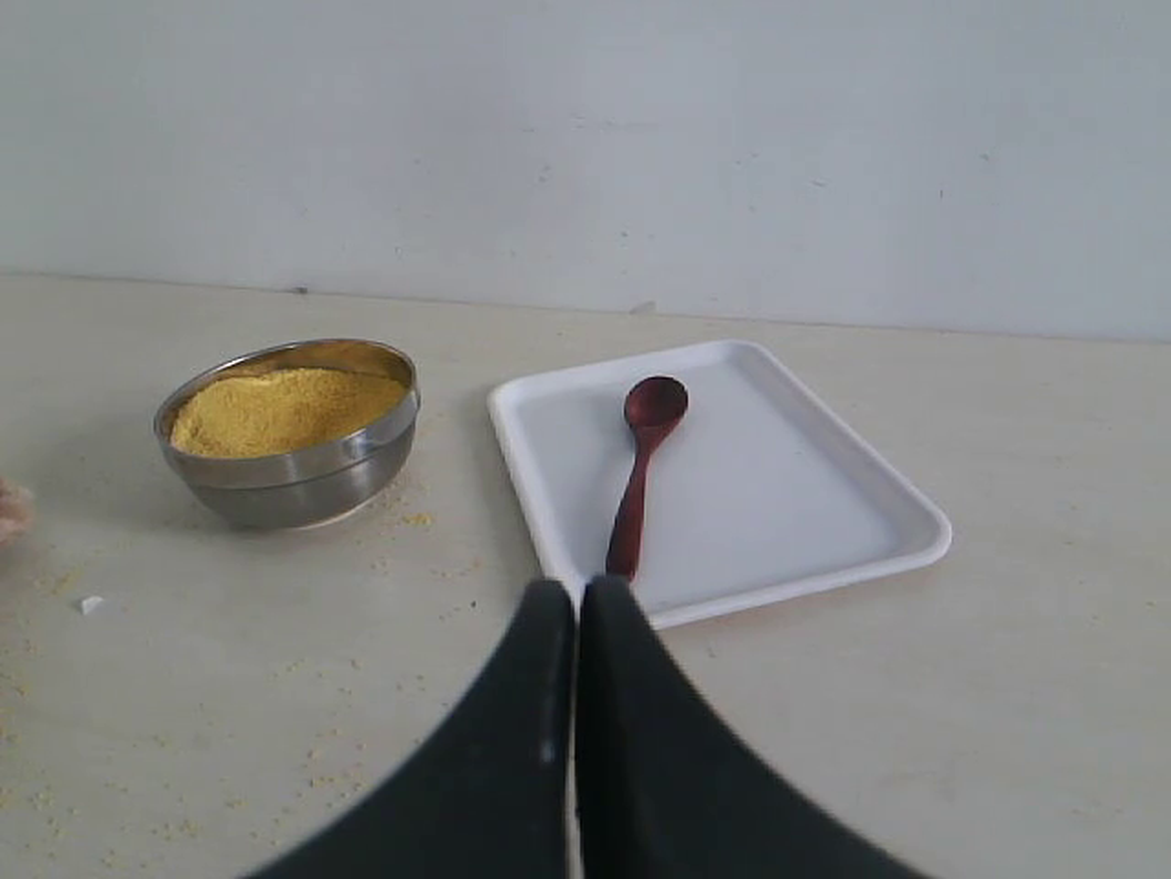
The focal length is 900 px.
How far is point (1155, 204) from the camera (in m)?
0.559
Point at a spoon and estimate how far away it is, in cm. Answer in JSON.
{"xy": [655, 401], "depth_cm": 56.2}
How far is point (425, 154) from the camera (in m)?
0.703
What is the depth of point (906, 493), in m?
0.467
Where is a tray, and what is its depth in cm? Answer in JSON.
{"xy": [774, 504], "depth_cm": 48.2}
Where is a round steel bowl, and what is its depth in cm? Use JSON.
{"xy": [306, 486], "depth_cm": 45.6}
